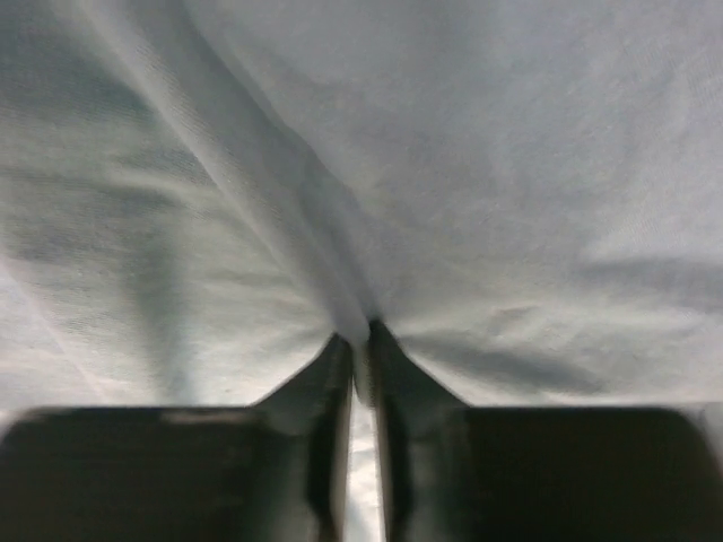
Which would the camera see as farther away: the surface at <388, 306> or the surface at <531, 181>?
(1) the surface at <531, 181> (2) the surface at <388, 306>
(2)
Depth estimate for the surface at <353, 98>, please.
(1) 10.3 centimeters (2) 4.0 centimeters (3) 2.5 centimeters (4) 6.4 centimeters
(1)
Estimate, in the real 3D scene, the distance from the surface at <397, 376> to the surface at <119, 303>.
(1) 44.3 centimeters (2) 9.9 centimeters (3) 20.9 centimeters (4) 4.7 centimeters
(2)
